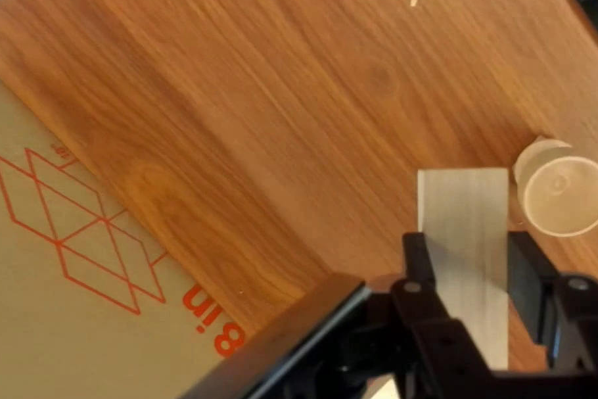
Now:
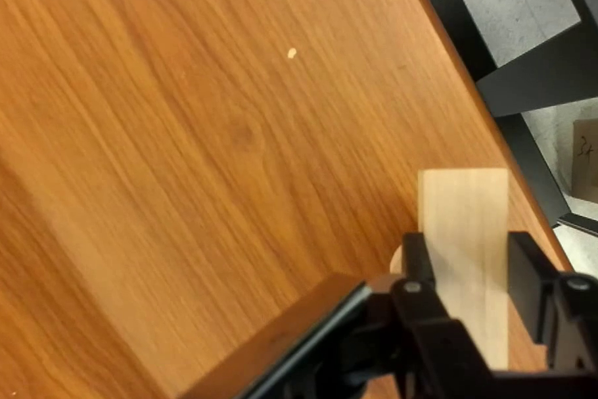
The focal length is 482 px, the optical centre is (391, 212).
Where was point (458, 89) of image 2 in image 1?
[562, 7]
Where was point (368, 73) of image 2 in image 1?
[480, 8]
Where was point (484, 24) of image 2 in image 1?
out of view
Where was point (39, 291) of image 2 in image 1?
[247, 219]
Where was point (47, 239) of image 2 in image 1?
[247, 180]
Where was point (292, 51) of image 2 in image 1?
[414, 0]
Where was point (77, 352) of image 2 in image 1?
[280, 260]
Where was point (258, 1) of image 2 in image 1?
out of view
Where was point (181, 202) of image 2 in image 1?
[339, 140]
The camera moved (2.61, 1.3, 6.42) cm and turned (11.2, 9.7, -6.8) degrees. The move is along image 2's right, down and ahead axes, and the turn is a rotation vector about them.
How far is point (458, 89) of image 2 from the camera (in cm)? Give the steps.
In image 1: (562, 7)
Lens distortion: small
With the camera's turn undone = (562, 7) rotated by (-11.2, -9.7, 6.8) degrees = (483, 132)
Disparity in y = 132 − 89 = 43 px
Pixels from centre = 132 − 212 = -80 px
Depth = (focal length × move down − pixels from centre × move ahead) ÷ disparity = (482 × 1.3 − (-80) × 6.42) ÷ 43 = (626.6 − (-513.6)) ÷ 43 = 1140.2 ÷ 43 = 26.5 cm
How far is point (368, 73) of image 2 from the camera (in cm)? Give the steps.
In image 1: (480, 8)
Lens distortion: small
With the camera's turn undone = (480, 8) rotated by (-11.2, -9.7, 6.8) degrees = (411, 121)
Disparity in y = 121 − 73 = 48 px
Pixels from centre = 121 − 212 = -91 px
Depth = (focal length × move down − pixels from centre × move ahead) ÷ disparity = (482 × 1.3 − (-91) × 6.42) ÷ 48 = (626.6 − (-584.22)) ÷ 48 = 1210.82 ÷ 48 = 25.2 cm
